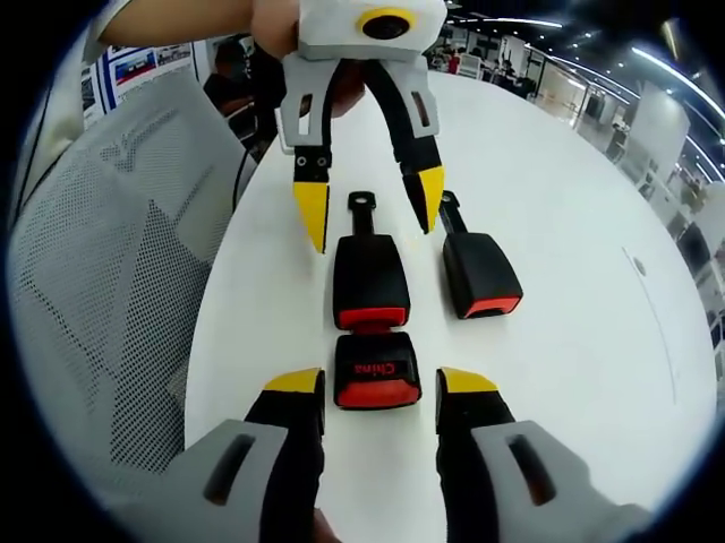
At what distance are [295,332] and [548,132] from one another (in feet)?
2.763

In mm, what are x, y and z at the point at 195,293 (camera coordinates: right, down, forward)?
(-174, 23, 195)

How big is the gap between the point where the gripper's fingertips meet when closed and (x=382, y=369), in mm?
7

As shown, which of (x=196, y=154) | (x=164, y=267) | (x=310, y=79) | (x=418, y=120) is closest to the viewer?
(x=310, y=79)

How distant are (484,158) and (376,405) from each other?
1.269 ft

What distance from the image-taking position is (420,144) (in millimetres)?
139

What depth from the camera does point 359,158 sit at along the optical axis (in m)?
0.328

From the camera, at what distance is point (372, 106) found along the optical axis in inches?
20.34

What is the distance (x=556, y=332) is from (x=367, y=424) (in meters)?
0.191

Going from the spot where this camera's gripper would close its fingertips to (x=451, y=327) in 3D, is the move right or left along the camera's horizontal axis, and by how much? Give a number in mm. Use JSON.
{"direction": "right", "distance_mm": 61}

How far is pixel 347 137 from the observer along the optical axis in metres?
0.377

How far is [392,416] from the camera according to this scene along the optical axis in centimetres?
13.7

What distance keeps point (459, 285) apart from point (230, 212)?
271 millimetres

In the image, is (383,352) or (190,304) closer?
(383,352)

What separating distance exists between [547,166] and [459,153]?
0.698ft

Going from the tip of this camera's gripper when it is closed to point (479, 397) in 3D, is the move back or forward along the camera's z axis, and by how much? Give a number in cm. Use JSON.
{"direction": "back", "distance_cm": 4.9}

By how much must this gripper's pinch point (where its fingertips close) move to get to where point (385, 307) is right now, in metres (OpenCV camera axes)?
(0.006, -0.039, 0.024)

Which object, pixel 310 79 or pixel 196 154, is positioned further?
pixel 196 154

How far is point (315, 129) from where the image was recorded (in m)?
0.121

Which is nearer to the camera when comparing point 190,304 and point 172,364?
point 172,364

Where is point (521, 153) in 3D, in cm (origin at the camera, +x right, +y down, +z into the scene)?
(30.5, -23.5, 36.7)

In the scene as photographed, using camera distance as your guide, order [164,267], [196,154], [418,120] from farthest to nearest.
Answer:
[196,154]
[164,267]
[418,120]

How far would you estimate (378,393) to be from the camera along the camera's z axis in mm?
124

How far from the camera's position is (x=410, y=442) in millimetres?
126

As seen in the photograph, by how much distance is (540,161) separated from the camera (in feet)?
1.181

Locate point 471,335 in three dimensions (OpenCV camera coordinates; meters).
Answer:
(0.082, 0.052, 0.175)

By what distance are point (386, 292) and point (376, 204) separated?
0.461ft
